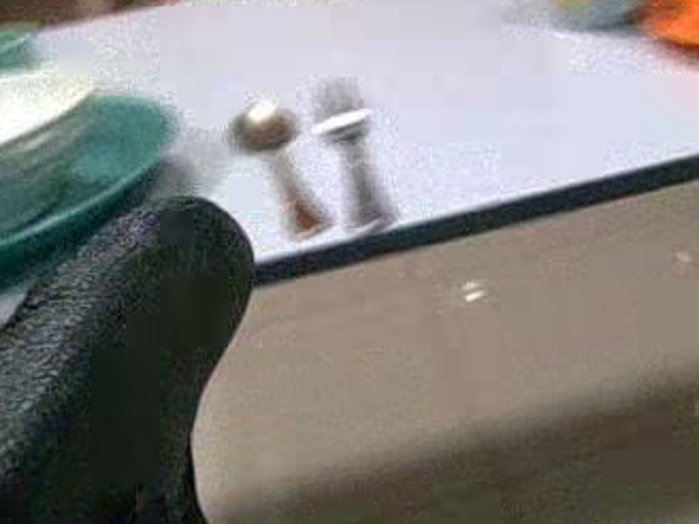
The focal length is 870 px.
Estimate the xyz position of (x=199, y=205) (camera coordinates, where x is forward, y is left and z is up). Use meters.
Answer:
(0.099, 0.017, 0.006)

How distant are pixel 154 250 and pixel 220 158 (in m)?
0.459

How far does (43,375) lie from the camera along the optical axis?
6.8cm

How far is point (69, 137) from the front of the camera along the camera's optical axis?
1.572 feet

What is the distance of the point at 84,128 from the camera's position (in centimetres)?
49.9

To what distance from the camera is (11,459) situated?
63 mm

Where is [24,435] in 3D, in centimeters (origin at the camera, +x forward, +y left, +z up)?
(6.5, 2.2, -1.2)

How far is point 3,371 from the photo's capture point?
2.68 inches

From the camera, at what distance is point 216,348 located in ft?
0.318

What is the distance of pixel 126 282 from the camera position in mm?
77

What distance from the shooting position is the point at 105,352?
0.073m

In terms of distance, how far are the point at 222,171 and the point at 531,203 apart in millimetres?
189

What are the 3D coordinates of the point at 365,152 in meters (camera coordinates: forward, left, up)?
(0.503, -0.010, 0.063)

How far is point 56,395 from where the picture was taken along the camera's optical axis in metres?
0.068
